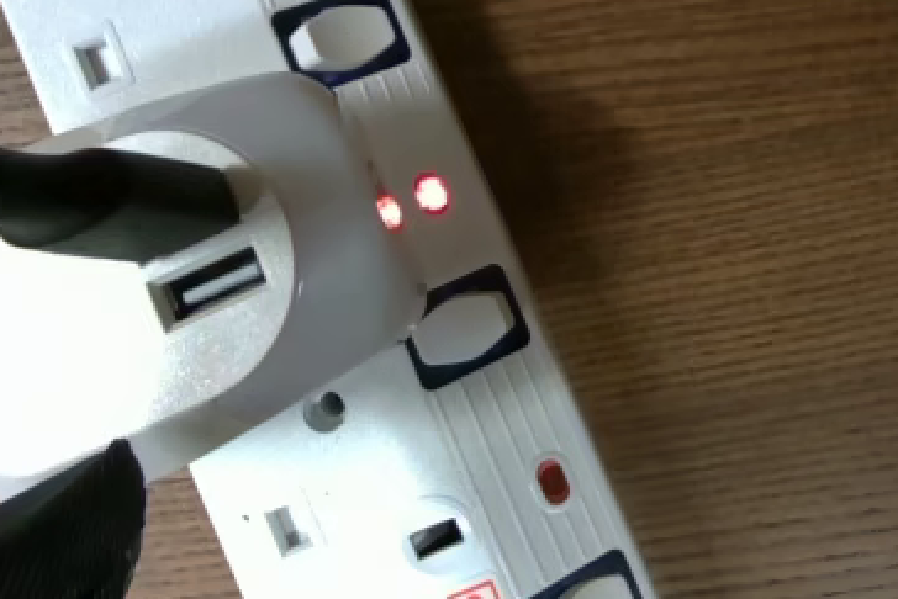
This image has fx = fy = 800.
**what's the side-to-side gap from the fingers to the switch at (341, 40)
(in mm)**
Left: 32 mm.

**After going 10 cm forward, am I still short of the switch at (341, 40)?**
No.

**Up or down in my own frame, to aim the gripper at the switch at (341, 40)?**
Up.

